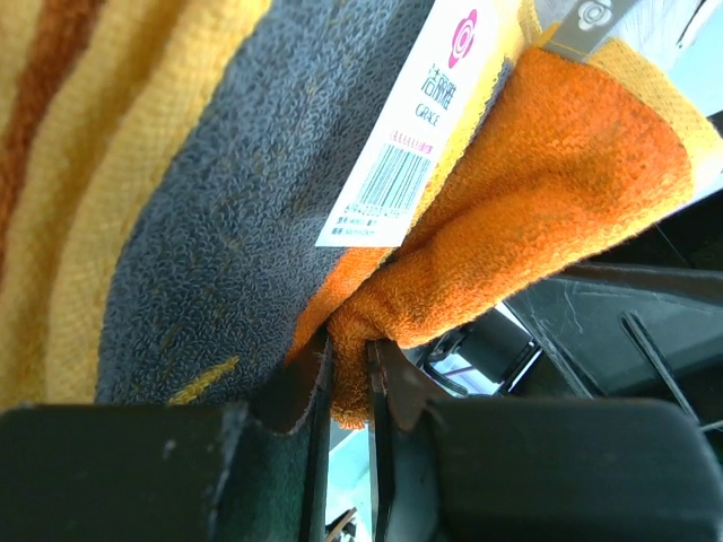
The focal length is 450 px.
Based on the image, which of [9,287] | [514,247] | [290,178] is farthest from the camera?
[514,247]

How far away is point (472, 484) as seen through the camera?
33mm

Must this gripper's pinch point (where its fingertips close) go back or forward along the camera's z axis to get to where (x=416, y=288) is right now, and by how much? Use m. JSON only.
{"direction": "back", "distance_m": 0.025}

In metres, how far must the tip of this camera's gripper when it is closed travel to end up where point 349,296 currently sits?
0.025

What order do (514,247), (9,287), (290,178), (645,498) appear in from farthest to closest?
(514,247), (290,178), (9,287), (645,498)

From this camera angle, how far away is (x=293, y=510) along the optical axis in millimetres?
64

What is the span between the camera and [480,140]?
12.1 centimetres

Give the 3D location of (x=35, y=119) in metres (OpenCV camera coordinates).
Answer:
(-0.035, -0.017, 0.047)

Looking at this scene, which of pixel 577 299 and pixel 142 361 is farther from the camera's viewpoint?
pixel 577 299

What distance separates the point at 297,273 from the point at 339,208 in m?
0.017

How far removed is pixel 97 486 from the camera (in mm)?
30

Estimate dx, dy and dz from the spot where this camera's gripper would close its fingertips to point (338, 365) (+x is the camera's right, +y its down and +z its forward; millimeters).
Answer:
(-4, 9, -19)

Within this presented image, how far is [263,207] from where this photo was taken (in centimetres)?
7.7

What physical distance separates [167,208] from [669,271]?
0.129 metres

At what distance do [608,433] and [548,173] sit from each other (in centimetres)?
9.5

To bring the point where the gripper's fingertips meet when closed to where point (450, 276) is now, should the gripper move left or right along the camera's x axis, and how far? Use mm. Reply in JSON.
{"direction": "right", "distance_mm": 27}

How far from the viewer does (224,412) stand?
0.117ft

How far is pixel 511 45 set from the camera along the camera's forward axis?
108 mm

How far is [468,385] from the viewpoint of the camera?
0.447 m

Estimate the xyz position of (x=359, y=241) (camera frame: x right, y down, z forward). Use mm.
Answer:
(-1, -8, 110)

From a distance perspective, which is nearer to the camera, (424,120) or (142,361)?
(142,361)

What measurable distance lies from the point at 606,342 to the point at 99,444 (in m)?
0.140

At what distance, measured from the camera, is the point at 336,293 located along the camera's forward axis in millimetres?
120

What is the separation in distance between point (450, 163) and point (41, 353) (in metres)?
0.098

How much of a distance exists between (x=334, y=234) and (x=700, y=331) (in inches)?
4.50

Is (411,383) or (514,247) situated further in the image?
(514,247)

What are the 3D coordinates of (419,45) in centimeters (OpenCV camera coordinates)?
(1.1, -4.2, 8.2)
